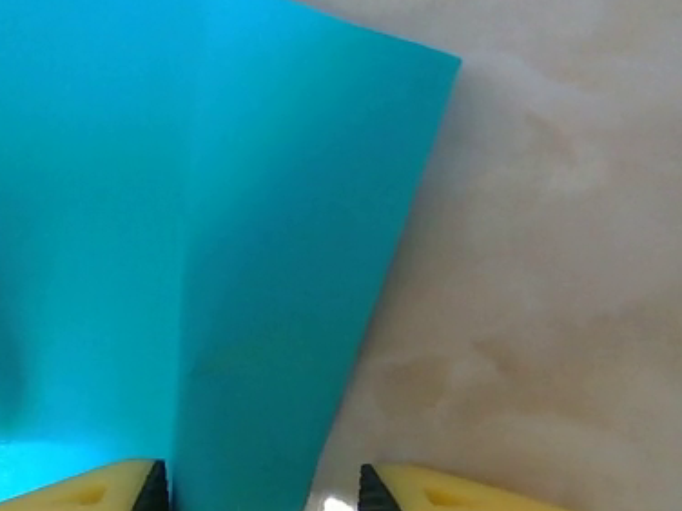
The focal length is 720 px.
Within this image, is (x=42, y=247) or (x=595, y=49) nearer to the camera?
(x=595, y=49)

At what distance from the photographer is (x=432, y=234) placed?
86 mm

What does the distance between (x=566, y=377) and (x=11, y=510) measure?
0.062 metres

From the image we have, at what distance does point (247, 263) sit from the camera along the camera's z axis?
9.1 centimetres

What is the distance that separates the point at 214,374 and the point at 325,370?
1.5 centimetres

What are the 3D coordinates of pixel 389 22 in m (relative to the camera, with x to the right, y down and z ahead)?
(0.006, -0.027, 0.084)

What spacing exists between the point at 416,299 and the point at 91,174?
4.8 centimetres

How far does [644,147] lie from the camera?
0.248 ft

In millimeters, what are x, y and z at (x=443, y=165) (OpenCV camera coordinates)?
(12, -10, 84)

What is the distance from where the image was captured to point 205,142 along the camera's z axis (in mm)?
91

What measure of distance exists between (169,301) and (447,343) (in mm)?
37

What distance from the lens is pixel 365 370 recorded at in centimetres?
9.3

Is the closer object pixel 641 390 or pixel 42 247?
pixel 641 390

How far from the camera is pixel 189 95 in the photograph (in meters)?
0.091

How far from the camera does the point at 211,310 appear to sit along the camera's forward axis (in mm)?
94

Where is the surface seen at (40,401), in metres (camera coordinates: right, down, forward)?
(-0.046, 0.022, 0.105)

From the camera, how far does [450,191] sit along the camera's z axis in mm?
84

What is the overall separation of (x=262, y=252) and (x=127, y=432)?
0.116 feet

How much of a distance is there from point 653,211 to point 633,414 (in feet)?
0.072

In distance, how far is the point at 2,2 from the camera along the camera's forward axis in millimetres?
94

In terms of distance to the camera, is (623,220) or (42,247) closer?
(623,220)
